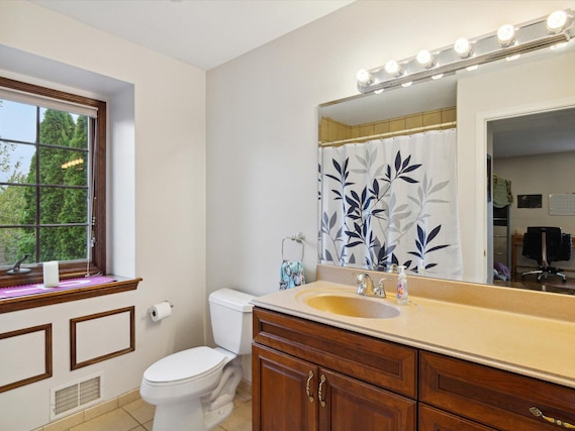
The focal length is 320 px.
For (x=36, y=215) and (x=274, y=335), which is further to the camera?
(x=36, y=215)

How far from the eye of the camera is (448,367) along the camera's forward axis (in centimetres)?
96

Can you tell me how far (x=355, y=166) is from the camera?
1.81 meters

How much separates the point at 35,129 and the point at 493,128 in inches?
105

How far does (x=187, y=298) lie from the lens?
99.7 inches

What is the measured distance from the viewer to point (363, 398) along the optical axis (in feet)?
3.79

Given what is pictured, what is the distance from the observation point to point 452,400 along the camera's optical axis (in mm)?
961

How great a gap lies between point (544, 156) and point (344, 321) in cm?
102

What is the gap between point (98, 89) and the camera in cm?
233

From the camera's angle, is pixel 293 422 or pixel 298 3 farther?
pixel 298 3

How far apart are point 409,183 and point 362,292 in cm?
59

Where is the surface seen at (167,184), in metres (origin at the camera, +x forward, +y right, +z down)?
(2.41, -0.89, -0.23)

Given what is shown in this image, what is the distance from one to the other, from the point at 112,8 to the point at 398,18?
1.56 meters

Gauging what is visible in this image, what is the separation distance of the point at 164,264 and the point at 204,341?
30.0 inches

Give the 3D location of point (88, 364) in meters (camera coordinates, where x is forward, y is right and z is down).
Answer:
(2.03, -1.23, 0.93)

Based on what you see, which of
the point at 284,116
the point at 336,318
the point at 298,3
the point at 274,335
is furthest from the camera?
the point at 284,116

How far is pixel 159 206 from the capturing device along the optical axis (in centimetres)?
236

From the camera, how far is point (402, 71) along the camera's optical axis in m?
1.56

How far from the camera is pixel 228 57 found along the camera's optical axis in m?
2.38

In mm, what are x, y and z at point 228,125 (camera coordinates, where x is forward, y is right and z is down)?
(2449, -442, -680)

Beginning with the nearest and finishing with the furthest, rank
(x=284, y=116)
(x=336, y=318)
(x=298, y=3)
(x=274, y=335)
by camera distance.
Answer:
(x=336, y=318) < (x=274, y=335) < (x=298, y=3) < (x=284, y=116)

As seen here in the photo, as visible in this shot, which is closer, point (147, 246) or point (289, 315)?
point (289, 315)

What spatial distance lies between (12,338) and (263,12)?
2.25 m
